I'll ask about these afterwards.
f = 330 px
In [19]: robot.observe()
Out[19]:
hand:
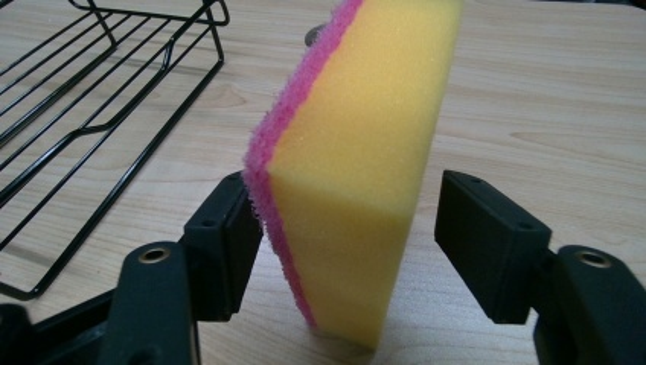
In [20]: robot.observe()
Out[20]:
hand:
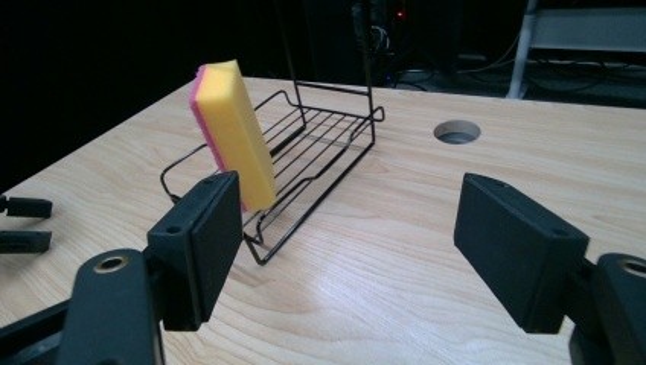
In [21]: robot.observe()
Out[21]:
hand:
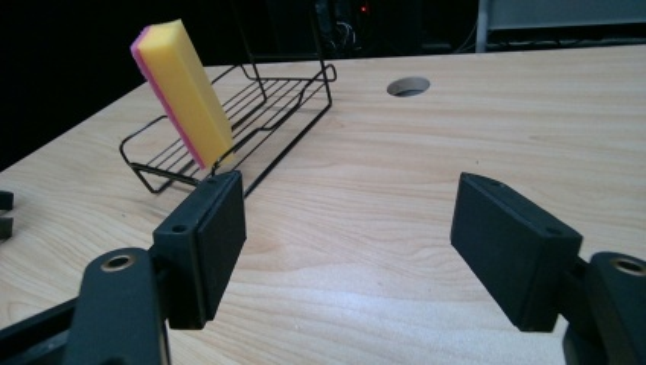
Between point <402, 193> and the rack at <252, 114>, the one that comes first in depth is point <402, 193>.
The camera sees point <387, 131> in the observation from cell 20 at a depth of 40.1 centimeters.
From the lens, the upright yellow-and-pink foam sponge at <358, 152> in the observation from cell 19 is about 5.3 centimeters away.
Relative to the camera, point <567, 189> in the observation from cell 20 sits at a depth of 28.0 centimeters.
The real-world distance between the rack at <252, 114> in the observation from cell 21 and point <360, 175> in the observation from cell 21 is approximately 20.9 centimeters.
